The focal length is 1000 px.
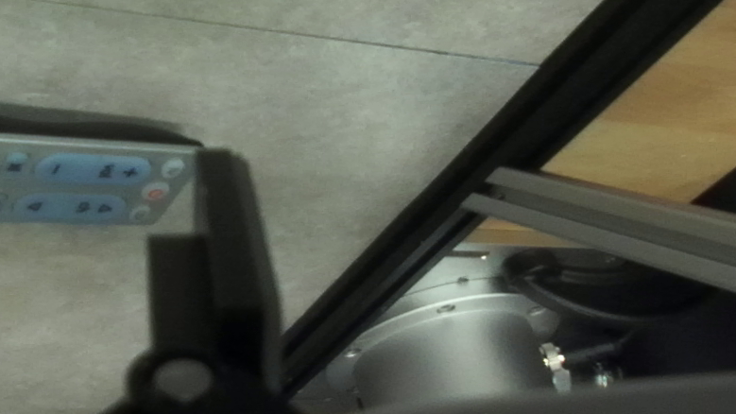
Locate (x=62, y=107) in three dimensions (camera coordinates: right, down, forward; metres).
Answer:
(-0.102, -0.034, 0.330)

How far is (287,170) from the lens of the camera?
0.40 metres

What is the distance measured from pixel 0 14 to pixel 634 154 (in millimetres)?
287

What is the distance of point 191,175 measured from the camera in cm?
35.3

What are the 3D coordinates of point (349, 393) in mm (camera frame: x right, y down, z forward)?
(-12, 102, 571)

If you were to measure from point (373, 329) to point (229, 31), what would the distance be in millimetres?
252

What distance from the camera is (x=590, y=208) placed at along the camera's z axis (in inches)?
14.59

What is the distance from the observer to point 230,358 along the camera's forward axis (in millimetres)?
115

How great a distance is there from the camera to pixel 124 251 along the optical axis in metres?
0.42

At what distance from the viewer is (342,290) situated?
1.653 feet

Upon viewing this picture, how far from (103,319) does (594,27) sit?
0.25 meters

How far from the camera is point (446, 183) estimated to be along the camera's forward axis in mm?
433

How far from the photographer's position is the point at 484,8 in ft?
1.15

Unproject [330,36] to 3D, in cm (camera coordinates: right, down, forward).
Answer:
(-1.3, -5.6, 33.9)

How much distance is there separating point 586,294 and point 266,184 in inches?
7.18

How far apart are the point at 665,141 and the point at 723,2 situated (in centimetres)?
11.8

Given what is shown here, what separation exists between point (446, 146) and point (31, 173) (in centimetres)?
17.1

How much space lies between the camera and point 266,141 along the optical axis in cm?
38.1
